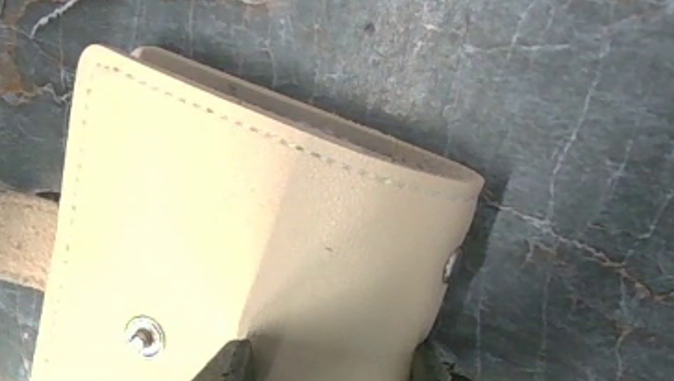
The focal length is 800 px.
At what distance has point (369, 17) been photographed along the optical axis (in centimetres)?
14.4

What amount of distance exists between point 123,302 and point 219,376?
0.047m

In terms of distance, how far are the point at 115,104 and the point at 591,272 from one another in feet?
0.296

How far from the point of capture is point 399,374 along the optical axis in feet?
0.462

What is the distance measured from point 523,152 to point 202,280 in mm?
62

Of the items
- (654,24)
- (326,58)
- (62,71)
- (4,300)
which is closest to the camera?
(654,24)

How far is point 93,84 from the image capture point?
0.494ft

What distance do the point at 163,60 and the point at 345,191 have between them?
2.03 inches

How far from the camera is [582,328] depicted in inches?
5.43

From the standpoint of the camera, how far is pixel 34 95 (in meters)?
0.177

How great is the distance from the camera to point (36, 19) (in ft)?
0.568

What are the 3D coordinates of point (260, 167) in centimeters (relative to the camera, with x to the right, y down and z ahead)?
(-1.3, -0.4, 13.8)

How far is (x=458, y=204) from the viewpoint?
13.2cm

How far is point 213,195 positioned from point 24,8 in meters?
0.066

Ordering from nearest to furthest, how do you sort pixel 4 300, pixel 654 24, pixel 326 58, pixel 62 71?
pixel 654 24 → pixel 326 58 → pixel 62 71 → pixel 4 300

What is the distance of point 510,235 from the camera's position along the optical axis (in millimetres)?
140

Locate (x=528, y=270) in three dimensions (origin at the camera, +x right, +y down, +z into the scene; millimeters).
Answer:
(34, 14, 140)

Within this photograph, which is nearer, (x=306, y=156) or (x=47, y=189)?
(x=306, y=156)

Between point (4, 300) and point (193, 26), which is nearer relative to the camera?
point (193, 26)

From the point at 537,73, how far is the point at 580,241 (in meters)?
0.029

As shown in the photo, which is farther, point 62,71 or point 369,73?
point 62,71

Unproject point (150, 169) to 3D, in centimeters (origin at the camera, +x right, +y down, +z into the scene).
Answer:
(-3.4, -0.4, 14.9)

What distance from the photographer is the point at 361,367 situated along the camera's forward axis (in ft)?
0.457
